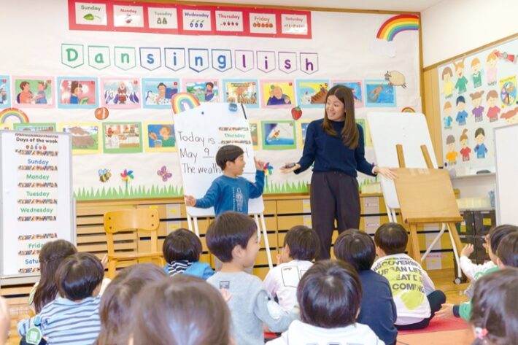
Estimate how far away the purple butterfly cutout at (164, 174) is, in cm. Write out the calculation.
Edge pixels: (159, 168), (169, 179)
True span ~ 14.2 cm
Span in pixels = sqrt((169 - 159)**2 + (179 - 168)**2) = 15 px
Focal length ~ 610 px
Distance = focal length * true span / span in pixels = 610 * 14.2 / 15 = 577.5 cm
